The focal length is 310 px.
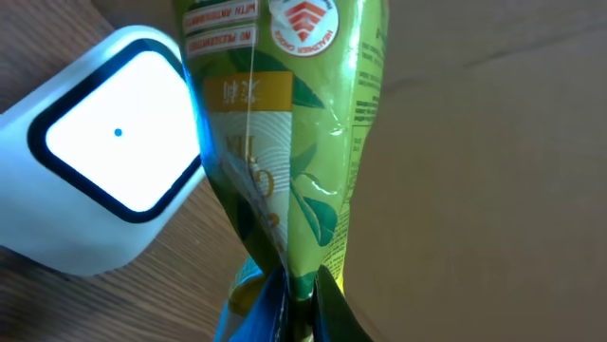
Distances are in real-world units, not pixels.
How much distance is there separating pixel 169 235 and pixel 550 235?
1.218ft

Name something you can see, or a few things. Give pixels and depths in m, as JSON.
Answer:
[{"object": "white scanner", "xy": [104, 180], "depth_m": 0.153}, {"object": "green packet", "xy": [285, 142], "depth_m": 0.077}]

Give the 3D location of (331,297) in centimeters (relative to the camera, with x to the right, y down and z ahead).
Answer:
(0.7, 3.0, 7.1)

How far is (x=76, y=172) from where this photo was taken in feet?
0.474

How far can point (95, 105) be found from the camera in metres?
0.148

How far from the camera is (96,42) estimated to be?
229 mm

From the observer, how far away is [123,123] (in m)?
0.158

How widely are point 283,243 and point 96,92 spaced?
0.130 m

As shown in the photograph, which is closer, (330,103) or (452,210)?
(330,103)

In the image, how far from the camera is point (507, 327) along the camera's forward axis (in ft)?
1.584

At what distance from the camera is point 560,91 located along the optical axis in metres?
0.214

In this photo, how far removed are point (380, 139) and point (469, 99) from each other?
0.257 feet

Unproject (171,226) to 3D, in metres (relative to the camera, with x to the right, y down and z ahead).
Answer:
(-0.107, 0.047, 0.252)

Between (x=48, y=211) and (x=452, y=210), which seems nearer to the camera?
(x=48, y=211)

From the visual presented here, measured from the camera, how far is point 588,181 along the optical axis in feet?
0.852

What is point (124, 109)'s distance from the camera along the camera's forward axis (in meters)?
0.157

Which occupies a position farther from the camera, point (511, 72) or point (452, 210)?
point (452, 210)

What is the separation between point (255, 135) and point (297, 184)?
0.016m
